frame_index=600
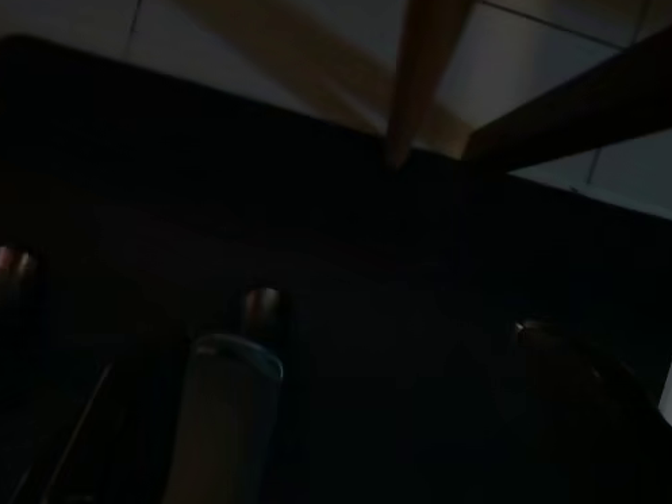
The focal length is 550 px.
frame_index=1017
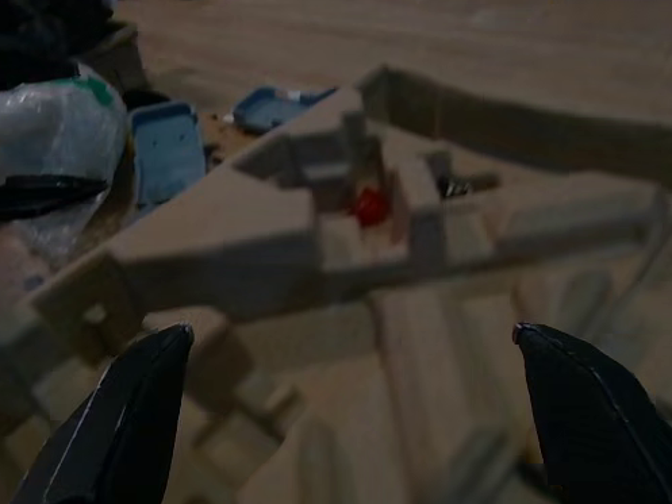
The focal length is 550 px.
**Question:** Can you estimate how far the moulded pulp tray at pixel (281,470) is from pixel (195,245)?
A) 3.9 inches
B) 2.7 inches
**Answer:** A)

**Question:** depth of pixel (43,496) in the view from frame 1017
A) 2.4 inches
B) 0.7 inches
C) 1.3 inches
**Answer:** A)

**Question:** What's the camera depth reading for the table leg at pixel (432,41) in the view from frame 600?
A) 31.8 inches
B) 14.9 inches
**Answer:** B)

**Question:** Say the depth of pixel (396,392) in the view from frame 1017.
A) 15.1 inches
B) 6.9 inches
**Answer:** B)

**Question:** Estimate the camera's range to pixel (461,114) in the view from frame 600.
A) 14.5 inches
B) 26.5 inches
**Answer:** B)

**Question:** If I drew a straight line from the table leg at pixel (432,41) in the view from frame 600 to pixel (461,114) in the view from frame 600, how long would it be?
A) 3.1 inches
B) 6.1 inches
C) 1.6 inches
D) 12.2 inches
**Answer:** D)

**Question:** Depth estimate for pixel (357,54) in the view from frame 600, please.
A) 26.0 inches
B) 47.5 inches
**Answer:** A)

